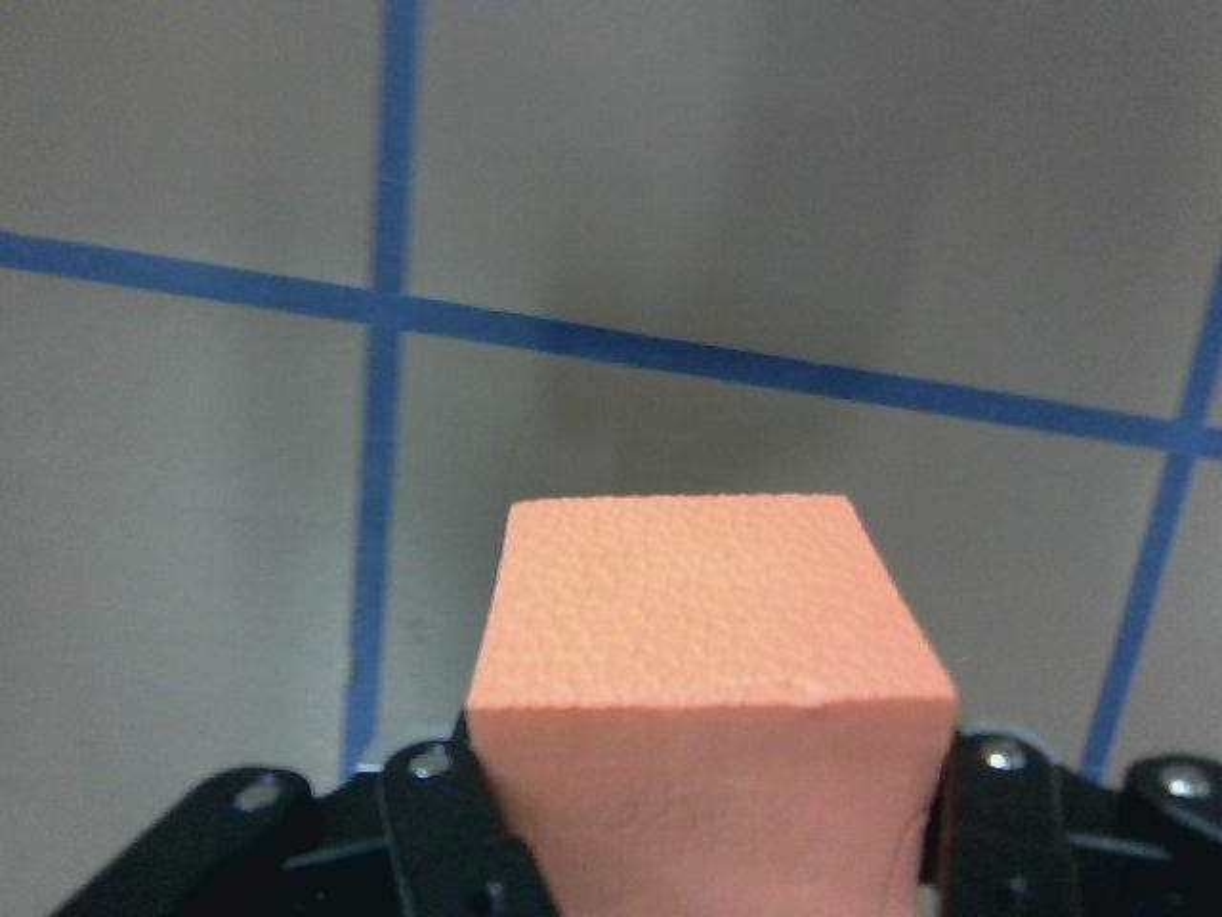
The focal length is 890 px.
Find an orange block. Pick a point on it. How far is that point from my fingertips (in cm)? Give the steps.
Where the fingertips would meet: pixel (690, 672), depth ≈ 15.9 cm
Orange block: pixel (711, 705), depth ≈ 10.8 cm
Forward = object depth − fingertip depth = 10.8 − 15.9 = -5.1 cm
Right of the fingertips ≈ -0.1 cm
Down from the fingertips ≈ -0.9 cm
Total distance = √(forward² + right² + down²) = √((-5.1)² + (-0.1)² + (-0.9)²) = 5.2 cm
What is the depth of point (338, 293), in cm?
24.8
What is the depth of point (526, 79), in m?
0.236
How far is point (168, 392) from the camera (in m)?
0.252
